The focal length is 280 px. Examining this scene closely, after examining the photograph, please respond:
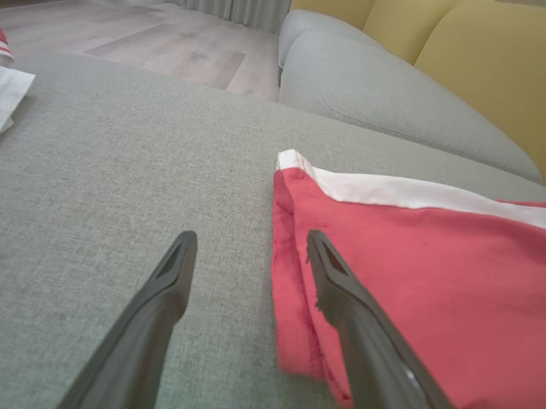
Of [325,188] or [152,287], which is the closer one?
[152,287]

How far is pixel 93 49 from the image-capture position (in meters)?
1.346

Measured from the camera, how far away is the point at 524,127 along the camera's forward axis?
764 mm

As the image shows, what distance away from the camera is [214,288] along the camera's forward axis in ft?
0.427

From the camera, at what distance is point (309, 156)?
24.9cm

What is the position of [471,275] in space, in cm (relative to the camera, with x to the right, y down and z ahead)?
(11.5, 4.2, 16.6)

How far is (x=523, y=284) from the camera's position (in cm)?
16.8

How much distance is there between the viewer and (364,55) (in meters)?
0.971

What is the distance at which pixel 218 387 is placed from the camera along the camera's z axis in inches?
4.04

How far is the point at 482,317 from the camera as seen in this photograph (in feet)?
0.475

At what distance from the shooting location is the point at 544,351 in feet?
0.439

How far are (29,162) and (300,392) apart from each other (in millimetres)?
195

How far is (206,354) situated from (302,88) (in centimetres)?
74.9

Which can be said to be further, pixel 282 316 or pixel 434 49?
pixel 434 49

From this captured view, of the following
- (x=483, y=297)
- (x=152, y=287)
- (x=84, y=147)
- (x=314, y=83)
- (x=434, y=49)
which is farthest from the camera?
(x=434, y=49)

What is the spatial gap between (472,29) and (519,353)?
1366mm

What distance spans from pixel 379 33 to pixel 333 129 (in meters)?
2.057

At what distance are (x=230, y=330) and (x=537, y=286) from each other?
0.184 metres

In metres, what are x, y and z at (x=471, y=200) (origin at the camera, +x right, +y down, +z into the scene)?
(0.145, -0.003, 0.212)

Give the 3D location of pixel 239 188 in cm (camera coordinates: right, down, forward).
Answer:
(-2.3, -1.0, 18.7)

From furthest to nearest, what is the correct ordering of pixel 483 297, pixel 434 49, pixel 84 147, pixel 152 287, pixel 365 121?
pixel 434 49, pixel 365 121, pixel 84 147, pixel 483 297, pixel 152 287

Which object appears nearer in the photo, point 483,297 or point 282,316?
point 282,316

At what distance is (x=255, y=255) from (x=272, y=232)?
0.070 ft
